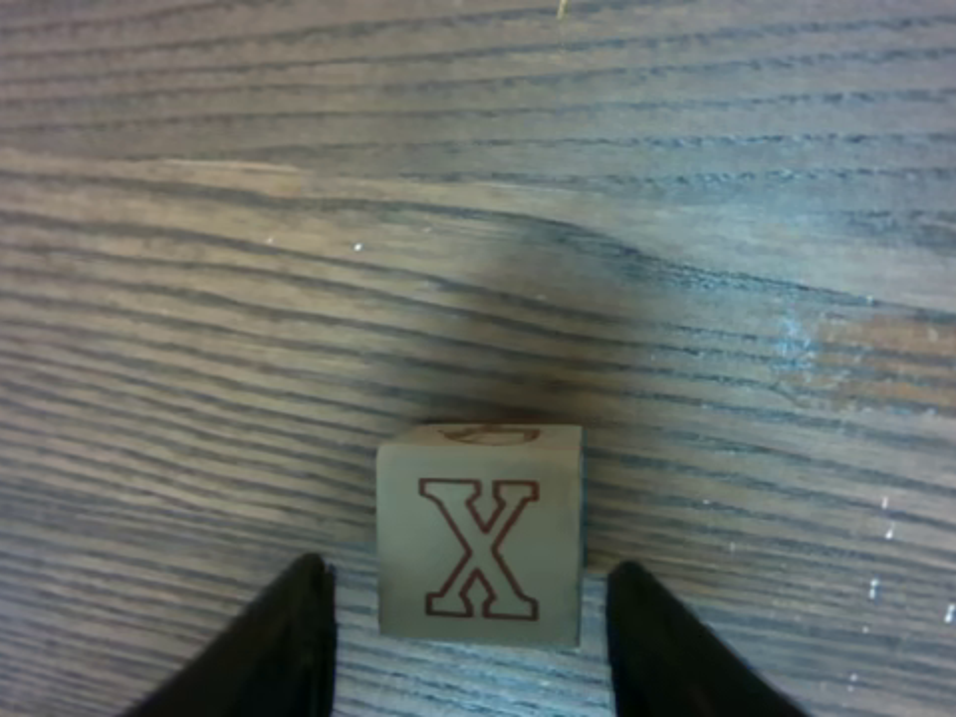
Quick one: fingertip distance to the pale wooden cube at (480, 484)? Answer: About 17 millimeters from the pale wooden cube at (480, 484).
